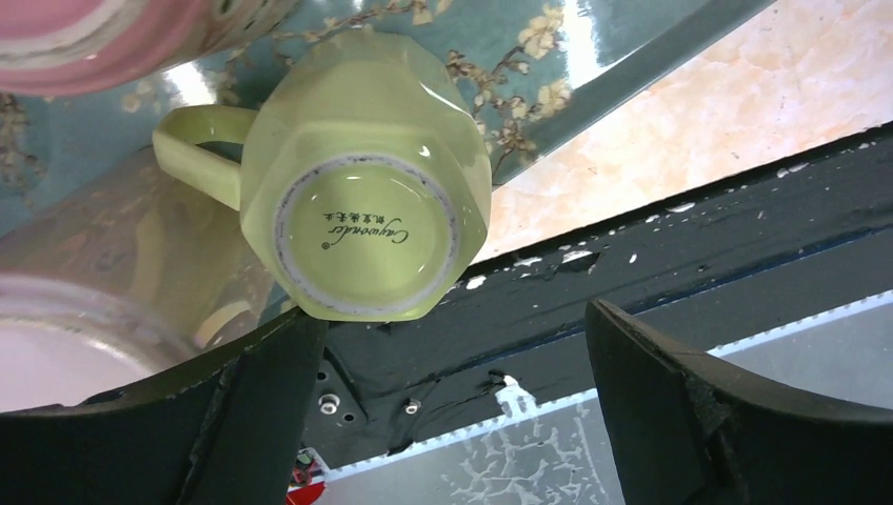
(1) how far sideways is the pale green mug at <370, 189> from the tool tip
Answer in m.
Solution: 0.016 m to the left
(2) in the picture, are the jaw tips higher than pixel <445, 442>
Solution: Yes
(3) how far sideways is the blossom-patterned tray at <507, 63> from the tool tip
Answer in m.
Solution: 0.024 m to the right
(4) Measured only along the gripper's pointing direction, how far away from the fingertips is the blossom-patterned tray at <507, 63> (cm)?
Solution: Approximately 11.7 cm
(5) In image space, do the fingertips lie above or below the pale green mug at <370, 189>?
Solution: Below
